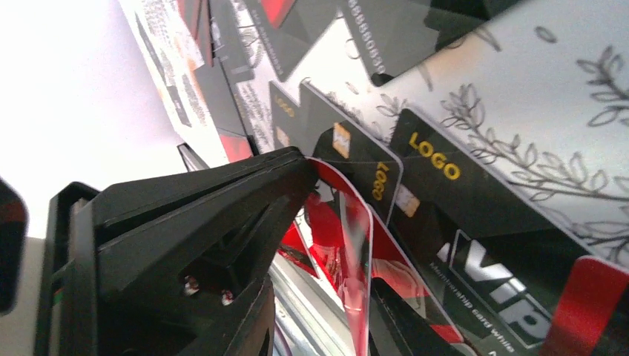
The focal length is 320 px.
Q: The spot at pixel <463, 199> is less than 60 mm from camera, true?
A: no
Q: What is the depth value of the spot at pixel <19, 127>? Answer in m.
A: Its depth is about 0.502 m.
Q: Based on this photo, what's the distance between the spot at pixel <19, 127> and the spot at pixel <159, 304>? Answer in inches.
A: Looks like 23.3 in.
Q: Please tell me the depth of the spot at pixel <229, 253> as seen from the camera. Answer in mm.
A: I'd say 144 mm.
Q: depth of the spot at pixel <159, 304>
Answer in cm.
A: Estimated at 10.6 cm.
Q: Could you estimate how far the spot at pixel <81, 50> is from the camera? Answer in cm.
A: It's roughly 51.2 cm from the lens.
